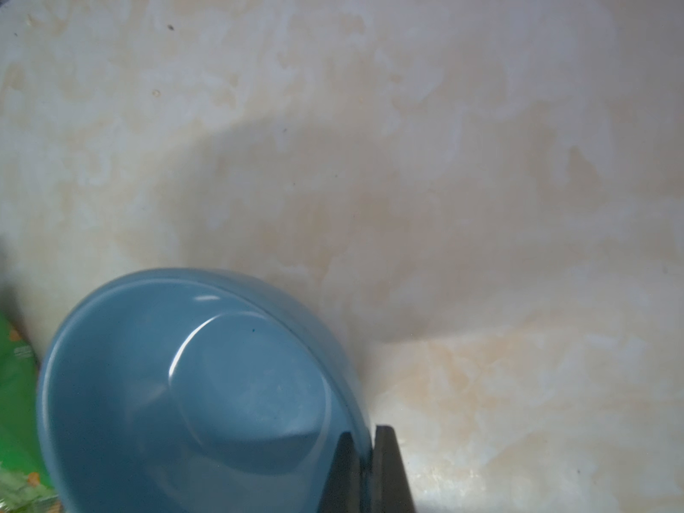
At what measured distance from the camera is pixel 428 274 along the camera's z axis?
115 mm

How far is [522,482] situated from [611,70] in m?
0.146

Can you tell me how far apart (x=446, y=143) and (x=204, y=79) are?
0.110m

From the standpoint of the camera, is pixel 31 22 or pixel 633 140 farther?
pixel 31 22

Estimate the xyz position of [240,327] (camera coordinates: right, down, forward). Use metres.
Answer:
(-0.043, 0.028, 0.123)

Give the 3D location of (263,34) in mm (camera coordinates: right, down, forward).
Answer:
(-32, -86, 125)

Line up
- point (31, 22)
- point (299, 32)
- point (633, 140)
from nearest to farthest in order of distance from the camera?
point (633, 140) < point (299, 32) < point (31, 22)

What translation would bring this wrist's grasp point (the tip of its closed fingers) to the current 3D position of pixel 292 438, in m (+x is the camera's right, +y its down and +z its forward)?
(-0.027, 0.022, 0.034)

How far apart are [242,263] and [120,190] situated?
0.078 metres

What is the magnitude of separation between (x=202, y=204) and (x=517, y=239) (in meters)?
0.138

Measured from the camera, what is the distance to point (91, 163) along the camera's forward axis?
0.159 m

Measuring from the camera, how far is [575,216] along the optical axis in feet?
0.322

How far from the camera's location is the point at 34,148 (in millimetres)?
170

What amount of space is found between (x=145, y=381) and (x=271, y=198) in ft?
0.290

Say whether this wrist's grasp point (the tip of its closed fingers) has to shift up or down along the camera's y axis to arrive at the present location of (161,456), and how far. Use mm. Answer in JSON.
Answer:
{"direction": "down", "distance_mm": 25}

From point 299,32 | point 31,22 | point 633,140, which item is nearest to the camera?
point 633,140

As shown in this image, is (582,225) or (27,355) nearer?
(582,225)

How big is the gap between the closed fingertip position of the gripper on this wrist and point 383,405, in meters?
0.036

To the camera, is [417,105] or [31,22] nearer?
[417,105]

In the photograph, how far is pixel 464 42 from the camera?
103 millimetres

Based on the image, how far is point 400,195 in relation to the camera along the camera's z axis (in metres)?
0.115

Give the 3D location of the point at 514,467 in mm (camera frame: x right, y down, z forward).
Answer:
(72, 82, 112)

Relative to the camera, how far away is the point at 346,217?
0.401 feet

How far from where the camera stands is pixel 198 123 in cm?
13.8

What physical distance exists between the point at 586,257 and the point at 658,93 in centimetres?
5.1

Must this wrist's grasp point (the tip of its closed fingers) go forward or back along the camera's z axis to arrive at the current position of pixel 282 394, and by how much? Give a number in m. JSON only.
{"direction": "forward", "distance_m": 0.034}

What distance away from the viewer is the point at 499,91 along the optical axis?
0.101 metres
